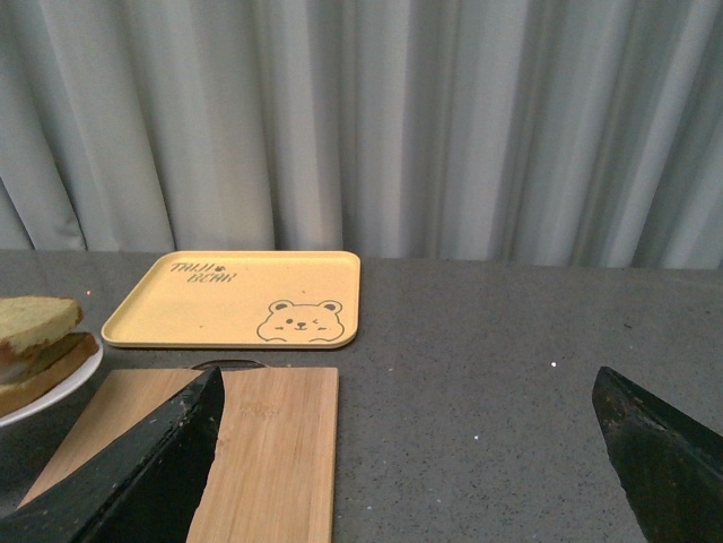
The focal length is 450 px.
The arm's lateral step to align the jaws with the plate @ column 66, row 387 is 246 mm to the left.
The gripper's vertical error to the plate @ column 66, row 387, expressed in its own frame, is 186 mm down.
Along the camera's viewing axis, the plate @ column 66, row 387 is 357 mm out.
